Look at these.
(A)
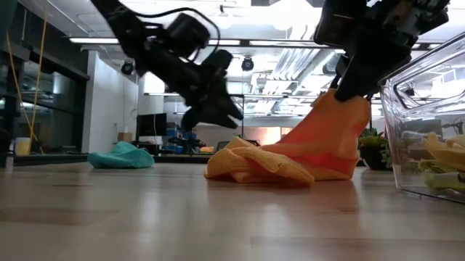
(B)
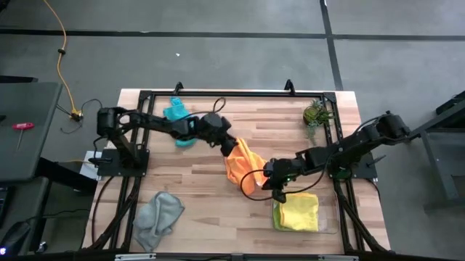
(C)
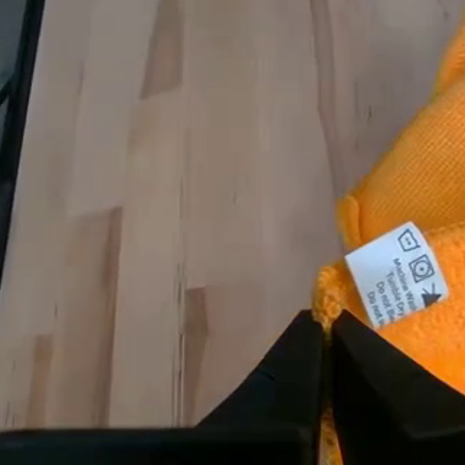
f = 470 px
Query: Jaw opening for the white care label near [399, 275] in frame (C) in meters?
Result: ~0.021 m.
